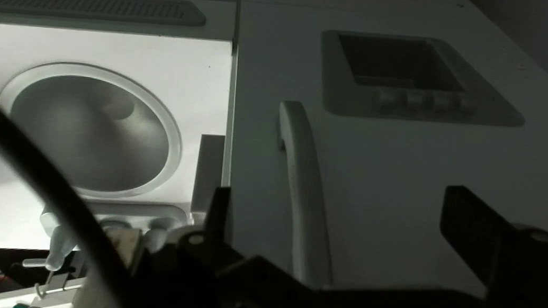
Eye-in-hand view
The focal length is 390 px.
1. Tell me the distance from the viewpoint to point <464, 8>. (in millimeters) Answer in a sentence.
The z-distance from the camera to point <464, 8> is 408 millimeters.
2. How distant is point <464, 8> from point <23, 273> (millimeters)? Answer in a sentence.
The direct distance between point <23, 273> and point <464, 8> works out to 1546 millimeters.
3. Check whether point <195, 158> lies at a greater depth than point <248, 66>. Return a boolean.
True
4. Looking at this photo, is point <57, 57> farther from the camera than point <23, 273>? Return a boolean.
False
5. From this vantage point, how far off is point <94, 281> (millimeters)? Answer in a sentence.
The depth at point <94, 281> is 90 millimeters.
